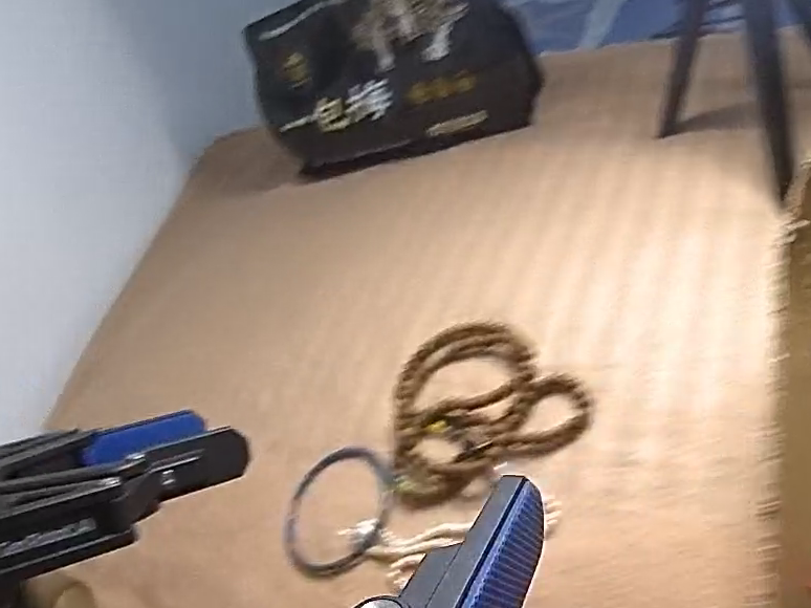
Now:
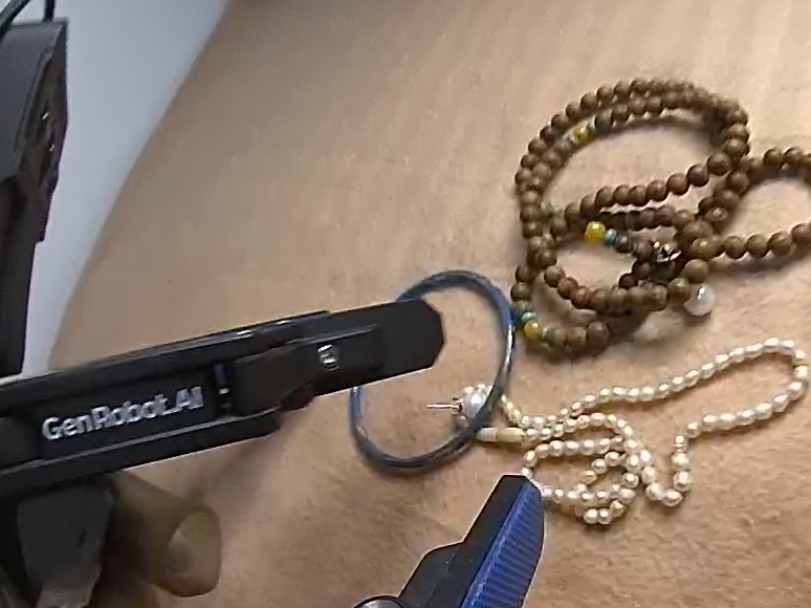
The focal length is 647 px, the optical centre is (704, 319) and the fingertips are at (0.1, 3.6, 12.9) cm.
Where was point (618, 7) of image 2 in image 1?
[473, 257]
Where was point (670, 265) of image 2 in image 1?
[483, 449]
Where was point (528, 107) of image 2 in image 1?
[409, 332]
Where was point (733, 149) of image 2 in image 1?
[527, 375]
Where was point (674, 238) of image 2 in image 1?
[486, 432]
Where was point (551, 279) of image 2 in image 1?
[414, 455]
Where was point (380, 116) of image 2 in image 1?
[307, 327]
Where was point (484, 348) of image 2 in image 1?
[372, 497]
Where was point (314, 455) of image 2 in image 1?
[259, 562]
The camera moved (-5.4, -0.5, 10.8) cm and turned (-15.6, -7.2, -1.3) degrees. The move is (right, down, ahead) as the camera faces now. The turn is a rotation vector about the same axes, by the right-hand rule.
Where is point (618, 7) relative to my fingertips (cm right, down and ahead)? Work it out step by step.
In image 1: (473, 257)
Lens distortion: too large to triangulate
Estimated depth ≈ 25.3 cm
Right of the camera ≈ -3.7 cm
Down from the camera ≈ -13.4 cm
From the fingertips = (right, down, depth) − fingertips = (-3.7, -13.4, 25.3) − (0.1, 3.6, 12.9) = (-3.8, -17.0, 12.4) cm
Is that point where the fingertips would close? no
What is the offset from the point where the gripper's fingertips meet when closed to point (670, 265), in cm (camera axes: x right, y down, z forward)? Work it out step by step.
In image 1: (483, 449)
Lens distortion: too large to triangulate
Estimated depth ≈ 17.9 cm
Right of the camera = (x − centre x) × depth ÷ focal length = (670 − 704) × 17.9 ÷ 647 = -0.9 cm
Down from the camera = (y − centre y) × depth ÷ focal length = (265 − 319) × 17.9 ÷ 647 = -1.5 cm
From the fingertips = (right, down, depth) − fingertips = (-0.9, -1.5, 17.9) − (0.1, 3.6, 12.9) = (-1.0, -5.1, 5.0) cm
Is that point where the fingertips would close? no
